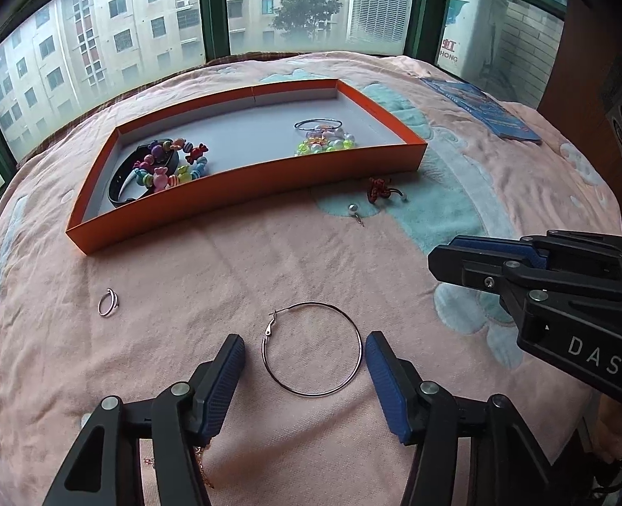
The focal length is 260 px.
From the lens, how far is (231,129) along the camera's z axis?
0.250m

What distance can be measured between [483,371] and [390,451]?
6.9 centimetres

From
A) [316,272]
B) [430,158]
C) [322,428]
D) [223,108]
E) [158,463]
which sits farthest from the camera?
[223,108]

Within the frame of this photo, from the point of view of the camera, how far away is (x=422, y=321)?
130 mm

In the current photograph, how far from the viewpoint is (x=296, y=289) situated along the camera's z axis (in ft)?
0.460

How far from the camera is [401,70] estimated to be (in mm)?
451

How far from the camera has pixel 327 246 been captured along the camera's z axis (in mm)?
159

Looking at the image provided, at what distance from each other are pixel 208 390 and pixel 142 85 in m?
0.642

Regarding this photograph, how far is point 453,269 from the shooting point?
0.113m

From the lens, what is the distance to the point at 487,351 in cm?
11.7

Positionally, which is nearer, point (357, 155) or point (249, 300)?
point (249, 300)

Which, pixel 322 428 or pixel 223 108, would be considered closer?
pixel 322 428

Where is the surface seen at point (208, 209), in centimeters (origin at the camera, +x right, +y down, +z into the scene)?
(-7.2, -3.2, 17.2)

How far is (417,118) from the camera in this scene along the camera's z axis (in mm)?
297

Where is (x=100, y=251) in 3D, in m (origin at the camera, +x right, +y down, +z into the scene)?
(-0.163, -0.005, 0.152)

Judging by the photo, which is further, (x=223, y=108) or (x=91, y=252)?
(x=223, y=108)

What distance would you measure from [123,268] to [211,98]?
23.5cm

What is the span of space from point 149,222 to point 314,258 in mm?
120

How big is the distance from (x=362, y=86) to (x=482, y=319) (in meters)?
0.402

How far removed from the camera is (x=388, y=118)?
229 millimetres

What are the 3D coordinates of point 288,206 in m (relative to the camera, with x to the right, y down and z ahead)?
(-0.016, -0.033, 0.179)

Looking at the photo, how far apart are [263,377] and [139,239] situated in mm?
133

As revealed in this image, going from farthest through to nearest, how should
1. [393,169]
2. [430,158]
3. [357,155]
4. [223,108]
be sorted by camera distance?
[223,108] > [430,158] > [393,169] > [357,155]
